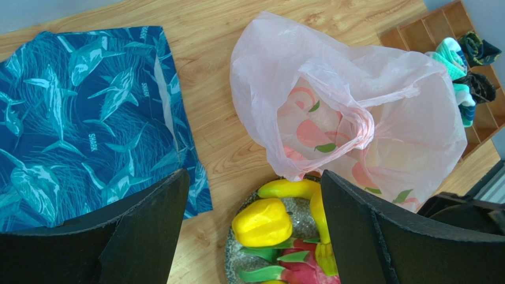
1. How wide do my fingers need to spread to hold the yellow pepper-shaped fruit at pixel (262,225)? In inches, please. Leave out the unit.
3.5
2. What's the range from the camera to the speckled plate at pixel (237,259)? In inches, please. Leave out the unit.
17.0
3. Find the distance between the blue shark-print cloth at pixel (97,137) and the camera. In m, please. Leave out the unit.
0.366
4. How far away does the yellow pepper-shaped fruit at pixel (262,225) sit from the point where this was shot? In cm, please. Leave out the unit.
39.1
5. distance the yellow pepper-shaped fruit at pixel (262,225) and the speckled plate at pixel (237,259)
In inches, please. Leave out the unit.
3.6
